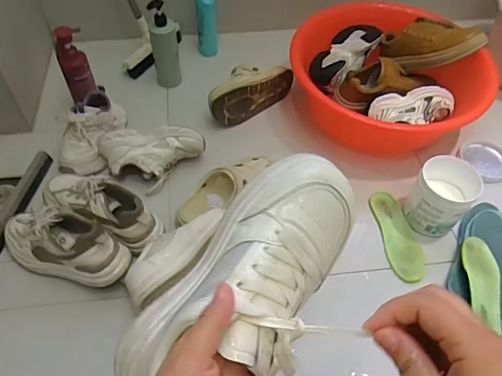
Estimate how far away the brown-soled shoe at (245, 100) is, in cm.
109.8
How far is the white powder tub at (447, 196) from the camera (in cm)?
88.2
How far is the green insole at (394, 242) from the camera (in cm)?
89.5
